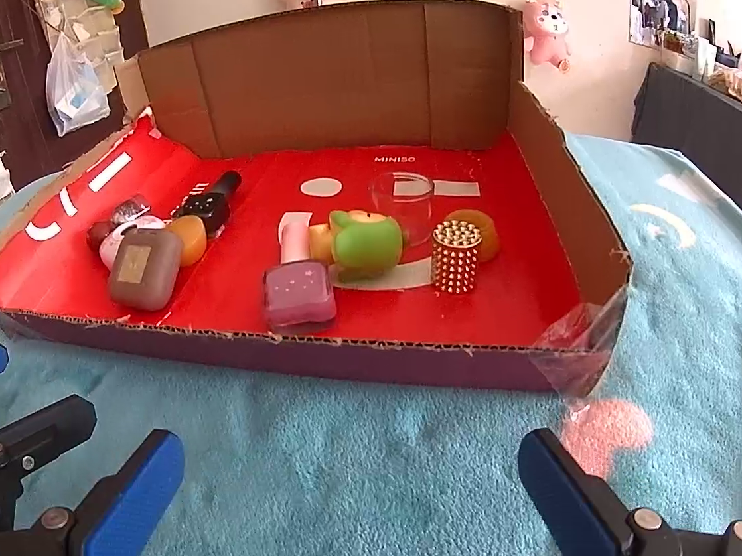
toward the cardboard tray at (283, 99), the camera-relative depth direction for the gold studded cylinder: farther
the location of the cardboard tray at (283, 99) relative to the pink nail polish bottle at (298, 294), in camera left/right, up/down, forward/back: 0.037 m left, 0.189 m up and 0.144 m forward
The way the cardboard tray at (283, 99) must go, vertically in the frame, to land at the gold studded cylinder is down.
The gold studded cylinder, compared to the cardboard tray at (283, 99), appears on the right side in the image.
